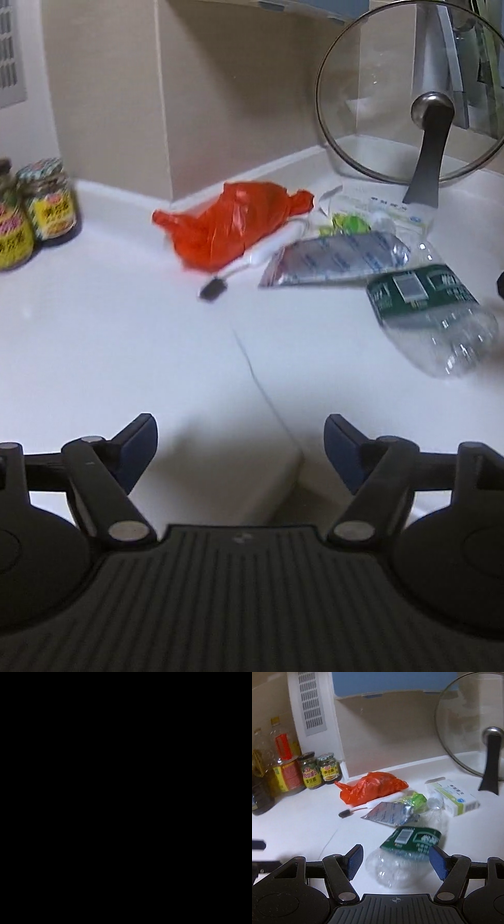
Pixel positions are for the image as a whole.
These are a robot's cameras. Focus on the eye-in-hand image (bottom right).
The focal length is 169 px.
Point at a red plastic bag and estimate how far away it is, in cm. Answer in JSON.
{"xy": [372, 787], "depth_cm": 38.9}
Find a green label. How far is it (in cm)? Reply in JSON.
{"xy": [408, 852], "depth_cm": 24.4}
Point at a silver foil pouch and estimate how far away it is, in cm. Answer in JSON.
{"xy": [389, 813], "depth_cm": 31.7}
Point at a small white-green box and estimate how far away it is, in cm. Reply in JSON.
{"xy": [452, 796], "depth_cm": 35.9}
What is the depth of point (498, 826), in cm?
29.2
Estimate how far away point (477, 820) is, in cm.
31.8
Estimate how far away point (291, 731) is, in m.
0.476
